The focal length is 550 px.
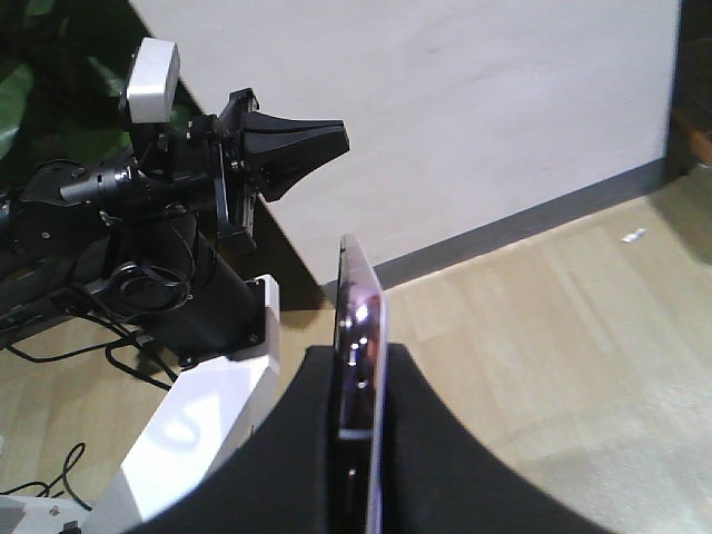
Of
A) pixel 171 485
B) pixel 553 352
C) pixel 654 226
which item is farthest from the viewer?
pixel 654 226

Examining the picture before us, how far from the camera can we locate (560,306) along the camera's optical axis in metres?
1.275

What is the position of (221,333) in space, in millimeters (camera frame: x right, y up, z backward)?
(-125, -77, -515)

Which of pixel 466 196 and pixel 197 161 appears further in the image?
pixel 466 196

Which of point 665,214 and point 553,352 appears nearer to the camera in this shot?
point 553,352

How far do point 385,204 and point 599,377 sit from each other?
0.581 m

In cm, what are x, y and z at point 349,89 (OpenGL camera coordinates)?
(-1.2, 30.1, -103.0)

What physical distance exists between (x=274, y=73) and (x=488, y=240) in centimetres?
70.6

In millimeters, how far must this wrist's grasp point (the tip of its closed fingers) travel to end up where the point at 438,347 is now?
1221

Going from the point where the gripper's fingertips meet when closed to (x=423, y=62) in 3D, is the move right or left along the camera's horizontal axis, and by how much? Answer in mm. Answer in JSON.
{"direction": "right", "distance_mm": 107}

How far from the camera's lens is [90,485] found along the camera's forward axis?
140.4cm

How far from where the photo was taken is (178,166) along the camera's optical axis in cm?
38.6

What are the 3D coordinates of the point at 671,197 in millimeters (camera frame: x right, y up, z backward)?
(771, 130, -1361)

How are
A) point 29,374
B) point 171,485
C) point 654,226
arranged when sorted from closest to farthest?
point 171,485 < point 654,226 < point 29,374

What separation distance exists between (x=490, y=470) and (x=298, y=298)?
1490 millimetres

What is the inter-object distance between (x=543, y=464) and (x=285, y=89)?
867 mm

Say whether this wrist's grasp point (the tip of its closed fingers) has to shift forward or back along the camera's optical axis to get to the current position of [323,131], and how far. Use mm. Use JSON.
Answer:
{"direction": "forward", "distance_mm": 274}

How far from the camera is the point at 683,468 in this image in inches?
39.34

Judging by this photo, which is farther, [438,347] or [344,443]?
[438,347]

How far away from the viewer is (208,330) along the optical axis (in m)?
0.501

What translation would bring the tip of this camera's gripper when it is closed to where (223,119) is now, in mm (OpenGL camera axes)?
(-97, 125, -281)

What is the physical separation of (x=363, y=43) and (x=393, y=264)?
0.664 m

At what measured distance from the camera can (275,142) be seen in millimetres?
388

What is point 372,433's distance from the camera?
83 mm

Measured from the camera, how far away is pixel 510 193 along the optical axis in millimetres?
1302

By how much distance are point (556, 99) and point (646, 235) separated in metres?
0.436

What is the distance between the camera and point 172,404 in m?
0.514
